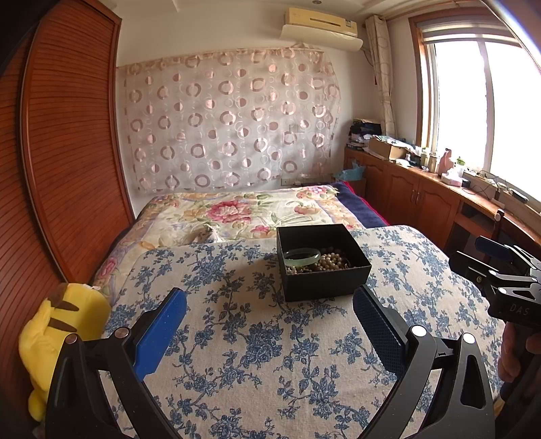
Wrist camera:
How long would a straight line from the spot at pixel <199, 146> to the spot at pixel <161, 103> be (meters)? 0.63
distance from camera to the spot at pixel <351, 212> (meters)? 1.20
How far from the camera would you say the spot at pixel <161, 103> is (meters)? 1.57
